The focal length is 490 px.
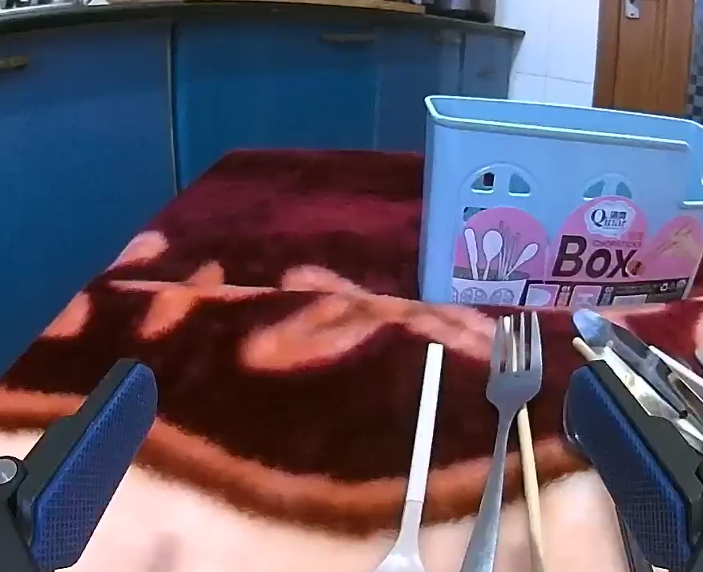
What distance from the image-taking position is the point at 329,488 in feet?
0.538

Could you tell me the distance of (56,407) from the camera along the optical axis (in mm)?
184

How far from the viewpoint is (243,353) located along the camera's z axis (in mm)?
228

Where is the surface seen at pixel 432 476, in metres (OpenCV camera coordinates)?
(0.028, 0.069, 0.168)

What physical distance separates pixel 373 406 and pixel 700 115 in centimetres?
151.3

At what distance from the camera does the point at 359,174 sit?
488 millimetres

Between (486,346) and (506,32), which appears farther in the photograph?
(506,32)

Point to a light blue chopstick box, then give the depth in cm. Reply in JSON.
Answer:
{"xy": [563, 209], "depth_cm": 24.1}

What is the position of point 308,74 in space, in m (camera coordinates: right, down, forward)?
(-0.076, -0.359, 0.790)

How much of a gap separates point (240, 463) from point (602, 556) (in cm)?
13.0

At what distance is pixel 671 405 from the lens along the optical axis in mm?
174

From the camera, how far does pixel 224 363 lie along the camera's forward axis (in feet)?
0.729

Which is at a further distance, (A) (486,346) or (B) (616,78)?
(B) (616,78)

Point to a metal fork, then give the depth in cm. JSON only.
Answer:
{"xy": [499, 474], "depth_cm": 16.0}

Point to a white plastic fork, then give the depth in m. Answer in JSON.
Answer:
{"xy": [403, 538], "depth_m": 0.139}

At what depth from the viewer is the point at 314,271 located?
330 mm

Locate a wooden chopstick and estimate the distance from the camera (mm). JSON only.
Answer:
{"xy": [535, 546], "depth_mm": 136}

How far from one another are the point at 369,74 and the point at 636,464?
95.3 centimetres

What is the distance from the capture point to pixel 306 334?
0.243 meters

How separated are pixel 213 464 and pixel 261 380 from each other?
0.166 ft

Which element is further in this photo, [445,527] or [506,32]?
[506,32]
